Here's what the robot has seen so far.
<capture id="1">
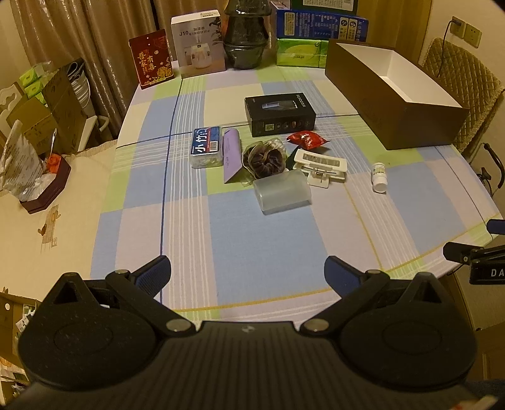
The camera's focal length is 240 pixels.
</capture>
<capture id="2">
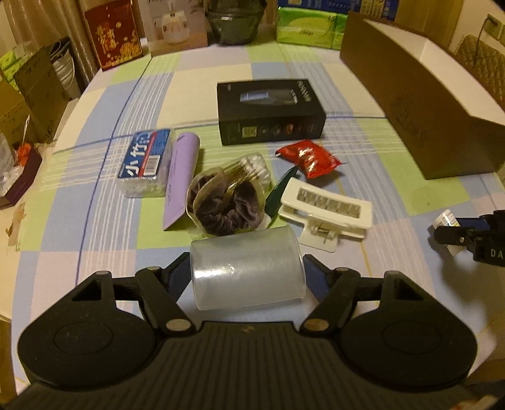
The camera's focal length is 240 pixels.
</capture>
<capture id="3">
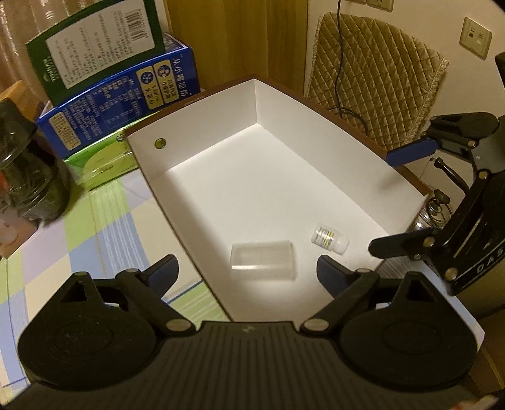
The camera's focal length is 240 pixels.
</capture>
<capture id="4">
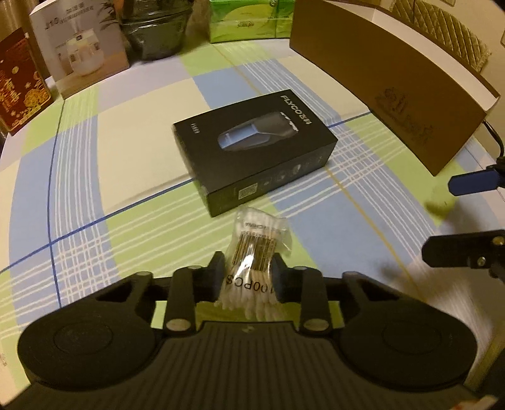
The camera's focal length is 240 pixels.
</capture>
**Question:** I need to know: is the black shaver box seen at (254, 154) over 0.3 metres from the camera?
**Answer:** No.

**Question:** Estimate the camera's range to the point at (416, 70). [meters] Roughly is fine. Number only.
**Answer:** 0.19

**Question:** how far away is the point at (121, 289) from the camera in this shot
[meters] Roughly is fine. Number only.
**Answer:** 0.08

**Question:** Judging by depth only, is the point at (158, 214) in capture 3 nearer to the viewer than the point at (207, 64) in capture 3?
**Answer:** Yes.

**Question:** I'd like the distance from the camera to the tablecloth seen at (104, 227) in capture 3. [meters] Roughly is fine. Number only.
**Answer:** 0.35

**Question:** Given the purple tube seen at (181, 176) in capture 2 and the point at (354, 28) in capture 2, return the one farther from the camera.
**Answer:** point at (354, 28) in capture 2

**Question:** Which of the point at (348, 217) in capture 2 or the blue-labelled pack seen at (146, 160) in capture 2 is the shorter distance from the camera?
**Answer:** point at (348, 217) in capture 2

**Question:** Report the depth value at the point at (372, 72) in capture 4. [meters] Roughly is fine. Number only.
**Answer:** 0.25

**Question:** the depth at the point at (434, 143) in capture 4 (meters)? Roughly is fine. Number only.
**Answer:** 0.21

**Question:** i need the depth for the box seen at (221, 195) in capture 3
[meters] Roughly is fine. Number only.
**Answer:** 0.37

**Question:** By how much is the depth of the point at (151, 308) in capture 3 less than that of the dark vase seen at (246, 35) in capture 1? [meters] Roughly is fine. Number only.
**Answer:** 0.46

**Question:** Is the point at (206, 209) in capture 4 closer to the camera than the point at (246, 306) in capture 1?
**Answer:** Yes.

